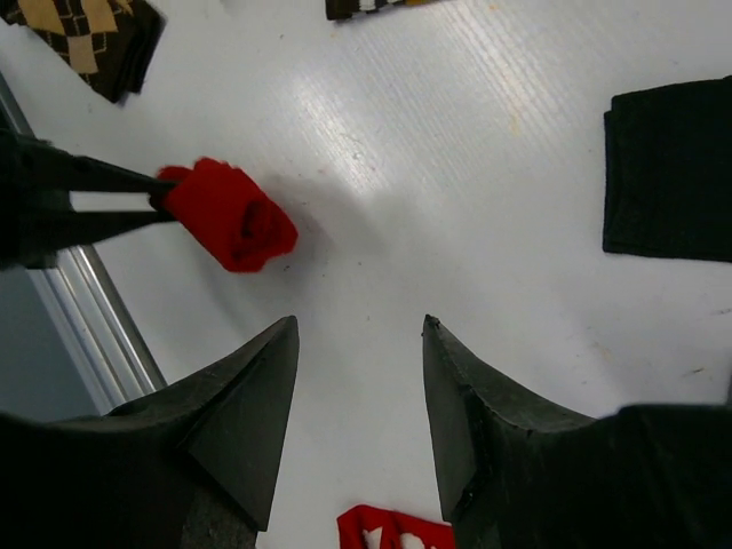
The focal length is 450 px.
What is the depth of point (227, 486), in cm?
8.1
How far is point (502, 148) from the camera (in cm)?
27.3
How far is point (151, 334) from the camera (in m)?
0.42
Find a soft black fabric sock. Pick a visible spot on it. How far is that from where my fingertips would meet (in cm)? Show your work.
Where the fingertips would meet: at (359, 328), depth: about 14.9 cm
Soft black fabric sock: at (667, 134), depth: about 22.8 cm
Forward = object depth - fingertip depth = 22.8 - 14.9 = 7.9 cm
Right of the fingertips: about 15.5 cm
Down from the fingertips: about -8.9 cm
Straight-line distance = sqrt(forward^2 + right^2 + down^2) = sqrt(7.9^2 + 15.5^2 + (-8.9)^2) = 19.5 cm
